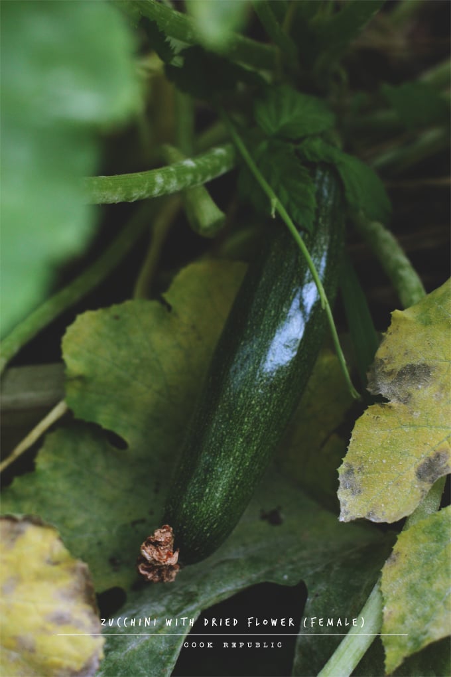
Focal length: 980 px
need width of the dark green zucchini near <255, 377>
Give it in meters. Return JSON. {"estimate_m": 0.044}
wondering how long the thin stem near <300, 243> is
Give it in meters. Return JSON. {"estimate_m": 0.148}
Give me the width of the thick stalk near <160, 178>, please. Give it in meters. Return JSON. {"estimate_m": 0.011}
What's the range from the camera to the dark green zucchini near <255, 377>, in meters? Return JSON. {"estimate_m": 0.451}
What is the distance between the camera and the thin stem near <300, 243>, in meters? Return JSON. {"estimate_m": 0.454}
